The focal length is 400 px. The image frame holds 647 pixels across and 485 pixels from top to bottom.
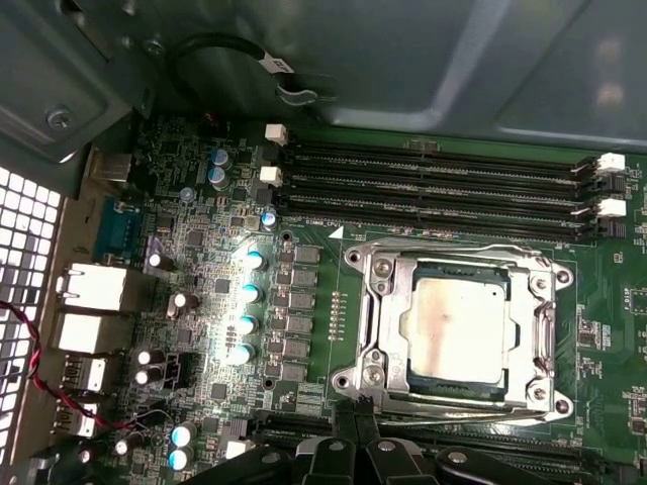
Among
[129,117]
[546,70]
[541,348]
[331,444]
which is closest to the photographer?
[331,444]

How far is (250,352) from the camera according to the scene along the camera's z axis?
0.568ft

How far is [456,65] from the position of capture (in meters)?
0.147

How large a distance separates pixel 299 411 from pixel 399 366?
48 millimetres

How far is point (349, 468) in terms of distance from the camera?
0.096m

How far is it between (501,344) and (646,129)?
0.369 ft

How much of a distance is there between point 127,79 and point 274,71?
0.054 meters

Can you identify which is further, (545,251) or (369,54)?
(545,251)

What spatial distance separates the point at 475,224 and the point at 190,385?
0.483 feet

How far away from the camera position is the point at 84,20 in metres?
0.116

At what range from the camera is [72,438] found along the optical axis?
0.165 meters

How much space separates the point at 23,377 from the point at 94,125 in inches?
3.72

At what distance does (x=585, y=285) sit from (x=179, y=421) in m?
0.191

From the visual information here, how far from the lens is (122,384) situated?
0.580ft

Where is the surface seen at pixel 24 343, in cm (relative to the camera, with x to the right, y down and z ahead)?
(-10.7, 3.4, 14.3)

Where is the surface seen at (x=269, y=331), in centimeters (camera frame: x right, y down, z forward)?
(-2.4, 3.7, 17.9)

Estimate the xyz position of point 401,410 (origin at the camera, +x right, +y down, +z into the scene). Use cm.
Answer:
(3.4, 7.0, 17.1)

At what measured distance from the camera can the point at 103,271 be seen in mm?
157

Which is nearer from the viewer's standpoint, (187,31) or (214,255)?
(187,31)

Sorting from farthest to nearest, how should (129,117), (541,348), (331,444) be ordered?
(129,117) > (541,348) > (331,444)

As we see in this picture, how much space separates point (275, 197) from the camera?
6.91 inches

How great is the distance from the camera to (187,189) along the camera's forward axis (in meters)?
0.189

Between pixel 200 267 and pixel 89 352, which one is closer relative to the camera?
pixel 89 352
